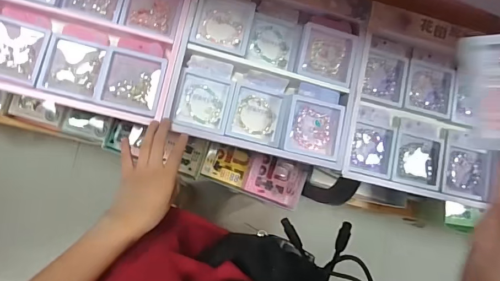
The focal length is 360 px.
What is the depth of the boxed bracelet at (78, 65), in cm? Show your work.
Edge pixels: (48, 60), (100, 76)
Actual size ≈ 8.3 cm
Apparent size = √((100 - 48)² + (76 - 60)²) = 54 px
Distance from the camera = focal length × actual size / apparent size = 360 × 8.3 / 54 = 55.3 cm
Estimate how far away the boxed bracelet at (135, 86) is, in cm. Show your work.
Edge pixels: (105, 77), (159, 91)
Actual size ≈ 8.3 cm
Apparent size = √((159 - 105)² + (91 - 77)²) = 56 px
Distance from the camera = focal length × actual size / apparent size = 360 × 8.3 / 56 = 53.4 cm
